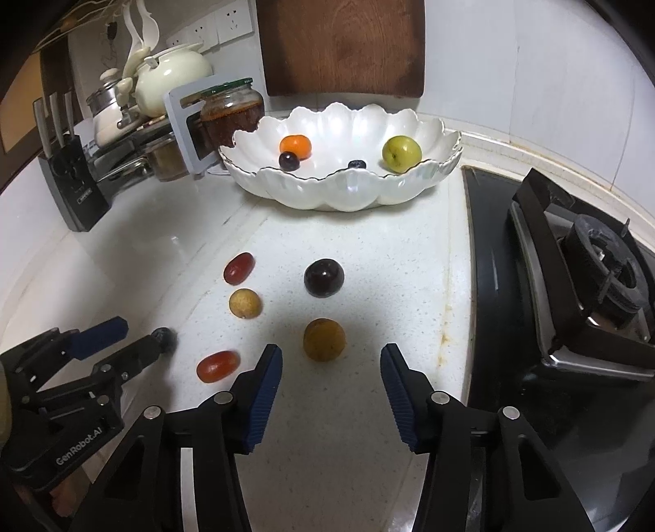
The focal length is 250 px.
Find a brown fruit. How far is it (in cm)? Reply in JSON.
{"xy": [324, 339], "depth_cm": 14.1}
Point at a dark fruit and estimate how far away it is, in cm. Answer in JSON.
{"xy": [324, 276], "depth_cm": 17.2}
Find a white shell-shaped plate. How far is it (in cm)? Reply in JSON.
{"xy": [342, 134], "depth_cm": 35.6}
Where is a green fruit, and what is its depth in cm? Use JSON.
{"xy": [401, 152], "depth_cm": 25.6}
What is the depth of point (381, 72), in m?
0.271
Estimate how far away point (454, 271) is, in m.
0.191
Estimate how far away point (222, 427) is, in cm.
6.2
